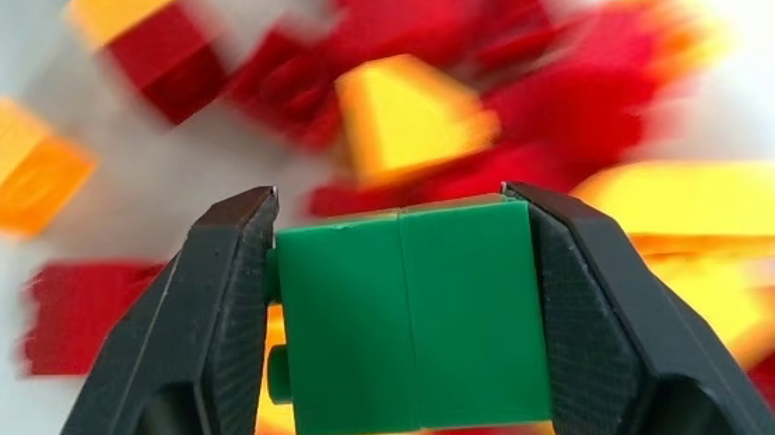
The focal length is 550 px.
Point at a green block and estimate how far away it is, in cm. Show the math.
Position in the image: (414, 326)
Endpoints: (286, 334), (539, 307)
Apparent size = √((539 - 286)² + (334 - 307)²) = 254 px
Real size ≈ 3.9 cm
Distance = focal length × real size / apparent size = 550 × 3.9 / 254 = 8.4 cm
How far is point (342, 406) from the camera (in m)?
0.084
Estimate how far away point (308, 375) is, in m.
0.085
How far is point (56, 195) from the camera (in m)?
0.156
